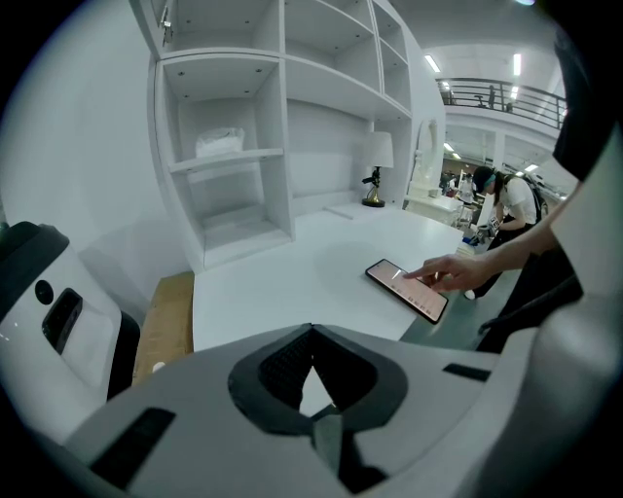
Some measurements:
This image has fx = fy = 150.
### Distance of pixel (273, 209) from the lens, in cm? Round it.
Depth: 54cm.

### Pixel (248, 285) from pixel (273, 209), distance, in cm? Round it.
approx 33cm

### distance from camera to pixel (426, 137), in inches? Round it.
The camera is 44in from pixel (426, 137).

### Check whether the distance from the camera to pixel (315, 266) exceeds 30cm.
yes

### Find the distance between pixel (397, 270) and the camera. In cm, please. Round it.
32cm.

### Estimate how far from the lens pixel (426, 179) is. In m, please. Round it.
It's about 1.38m away.

